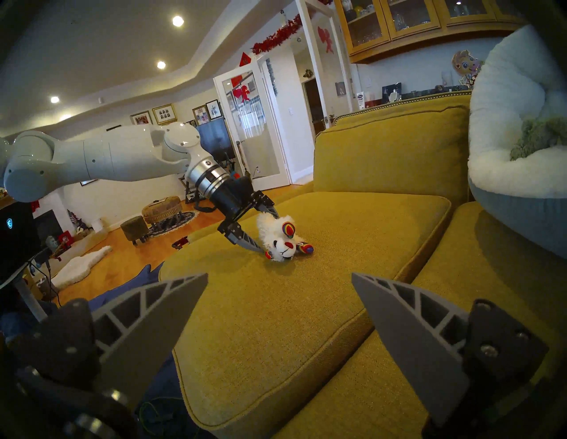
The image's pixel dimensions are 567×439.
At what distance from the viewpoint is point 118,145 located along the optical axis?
39.1 cm

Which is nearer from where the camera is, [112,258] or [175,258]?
[175,258]

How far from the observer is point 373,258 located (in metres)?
0.384

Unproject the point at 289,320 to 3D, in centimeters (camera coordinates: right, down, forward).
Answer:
(1.4, 14.9, 30.3)

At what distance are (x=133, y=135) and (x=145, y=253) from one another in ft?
8.824

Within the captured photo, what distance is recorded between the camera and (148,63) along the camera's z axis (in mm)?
3268

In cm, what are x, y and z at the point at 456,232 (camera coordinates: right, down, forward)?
(34.3, 2.9, 37.7)

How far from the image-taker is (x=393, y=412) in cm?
16.4

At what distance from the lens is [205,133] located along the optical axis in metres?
4.269

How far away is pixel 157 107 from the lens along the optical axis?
4.421 m

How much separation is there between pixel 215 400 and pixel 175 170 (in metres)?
0.426

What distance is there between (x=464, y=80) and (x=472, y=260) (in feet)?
6.387

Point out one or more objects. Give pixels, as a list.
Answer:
- dog bed (506, 183)

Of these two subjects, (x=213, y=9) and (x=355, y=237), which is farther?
(x=213, y=9)

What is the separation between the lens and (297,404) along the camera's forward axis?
0.251 metres

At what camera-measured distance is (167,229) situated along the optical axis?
329.8 cm

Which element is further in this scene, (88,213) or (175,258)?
(88,213)

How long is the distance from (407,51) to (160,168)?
7.113 feet
